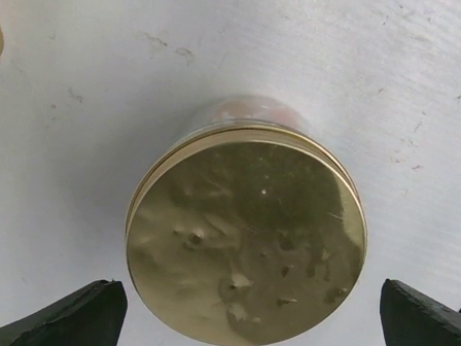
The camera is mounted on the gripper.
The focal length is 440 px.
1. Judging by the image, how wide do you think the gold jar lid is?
It measures about 8.0 centimeters.
